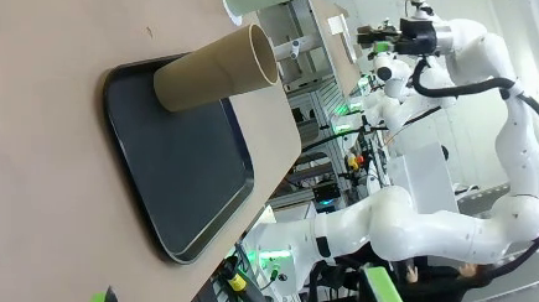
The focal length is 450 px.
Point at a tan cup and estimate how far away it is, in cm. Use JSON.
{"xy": [237, 64], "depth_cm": 54.9}
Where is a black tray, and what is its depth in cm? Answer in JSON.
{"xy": [187, 161], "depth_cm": 64.1}
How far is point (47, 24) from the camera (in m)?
0.45
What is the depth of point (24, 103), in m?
0.39
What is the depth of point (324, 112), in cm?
243.2
